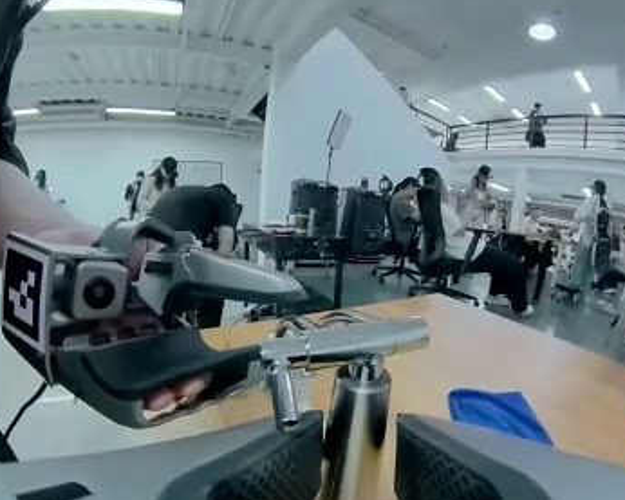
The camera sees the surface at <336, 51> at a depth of 3.2 meters.
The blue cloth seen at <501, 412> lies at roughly 0.3 meters from the camera.
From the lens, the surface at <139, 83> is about 3.9 meters away.
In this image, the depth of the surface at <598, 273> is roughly 2.2 meters.
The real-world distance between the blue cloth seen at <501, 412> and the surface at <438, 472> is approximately 0.4 meters.
